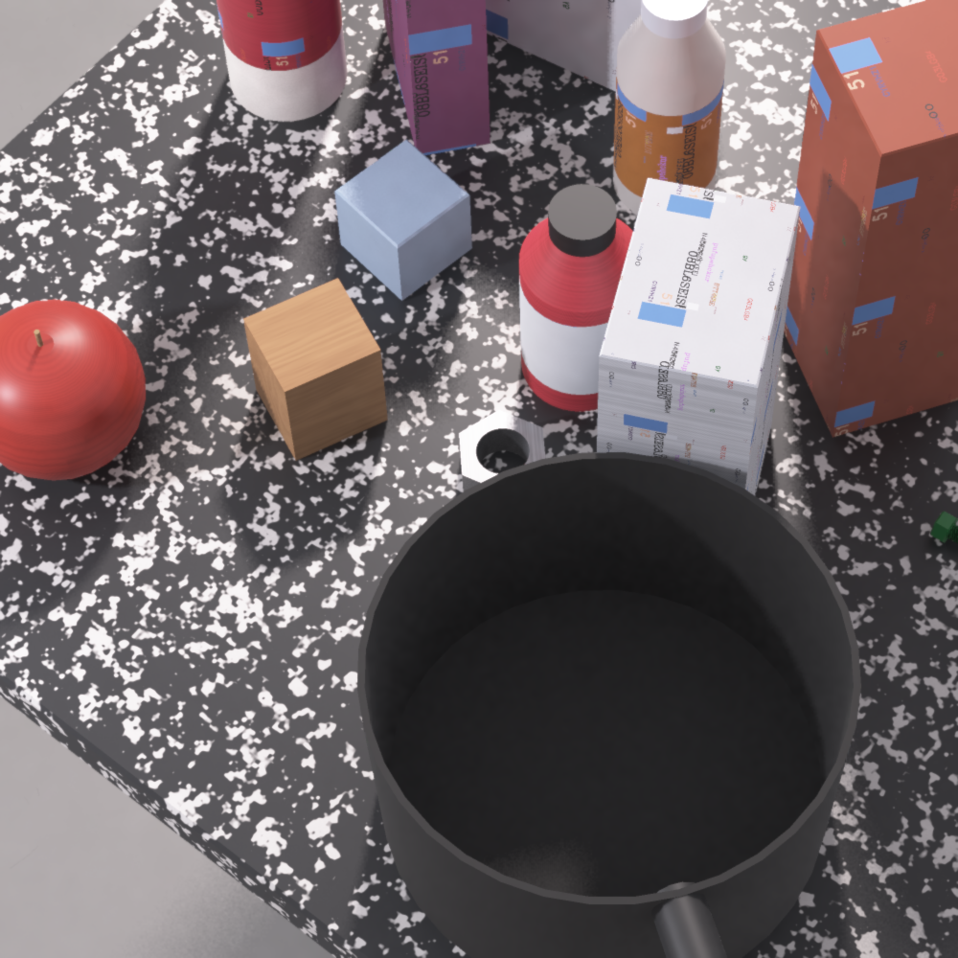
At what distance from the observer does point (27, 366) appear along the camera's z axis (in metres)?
1.190

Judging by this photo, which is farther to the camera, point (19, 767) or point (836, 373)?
point (19, 767)

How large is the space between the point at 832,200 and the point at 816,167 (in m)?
0.018

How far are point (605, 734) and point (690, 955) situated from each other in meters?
0.186

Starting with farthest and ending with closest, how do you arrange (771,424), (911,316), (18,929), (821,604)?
(18,929), (771,424), (911,316), (821,604)

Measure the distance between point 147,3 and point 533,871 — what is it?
1.301m

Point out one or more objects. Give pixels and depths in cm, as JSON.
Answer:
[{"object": "block", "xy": [316, 368], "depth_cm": 120.4}, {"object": "pot", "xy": [606, 711], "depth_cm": 117.7}]

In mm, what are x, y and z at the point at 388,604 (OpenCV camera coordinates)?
(-37, 51, 1097)

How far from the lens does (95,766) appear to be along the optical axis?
1.199 metres

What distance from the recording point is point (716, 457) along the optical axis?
111.2 cm

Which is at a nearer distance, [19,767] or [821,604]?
[821,604]

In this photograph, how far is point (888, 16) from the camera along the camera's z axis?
3.604ft

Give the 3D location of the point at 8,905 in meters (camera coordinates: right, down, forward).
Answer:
(-0.327, 0.296, 1.861)

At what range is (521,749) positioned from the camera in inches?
46.00

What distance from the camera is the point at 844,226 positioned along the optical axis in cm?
113.7

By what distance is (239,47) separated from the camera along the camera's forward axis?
1312 mm

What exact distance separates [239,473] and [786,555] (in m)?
0.279

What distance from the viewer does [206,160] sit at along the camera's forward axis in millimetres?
1340
